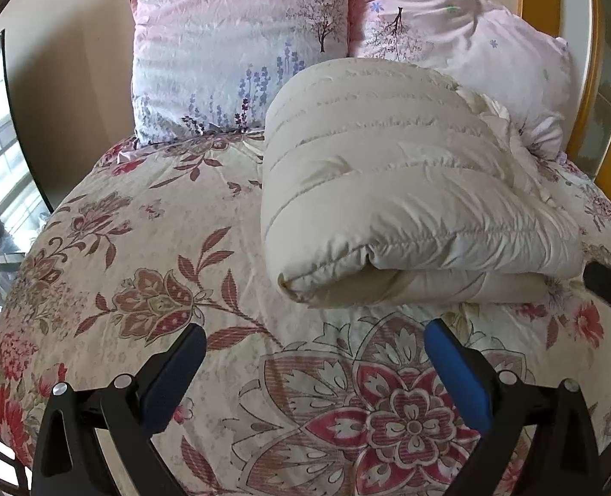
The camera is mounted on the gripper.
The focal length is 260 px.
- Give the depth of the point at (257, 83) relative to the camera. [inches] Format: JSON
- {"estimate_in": 13.0}
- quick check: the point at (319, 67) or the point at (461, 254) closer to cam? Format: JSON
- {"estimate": "point at (461, 254)"}
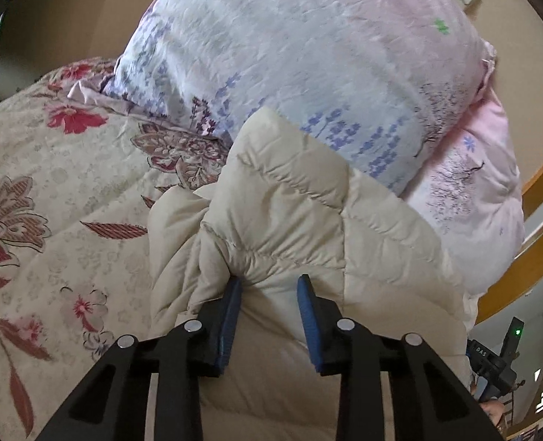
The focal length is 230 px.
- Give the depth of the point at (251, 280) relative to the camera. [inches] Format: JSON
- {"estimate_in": 4.6}
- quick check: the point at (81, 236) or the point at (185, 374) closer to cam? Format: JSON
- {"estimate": "point at (185, 374)"}
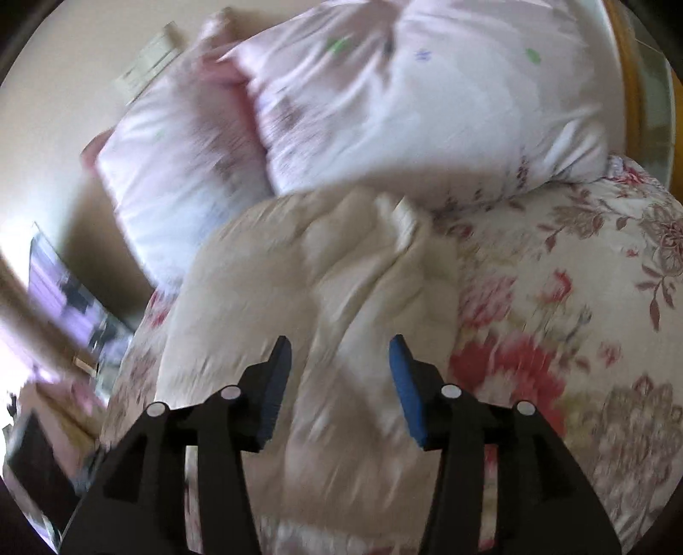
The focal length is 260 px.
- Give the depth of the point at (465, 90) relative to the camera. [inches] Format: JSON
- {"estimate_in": 7.4}
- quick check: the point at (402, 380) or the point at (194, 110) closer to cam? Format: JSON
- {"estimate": "point at (402, 380)"}
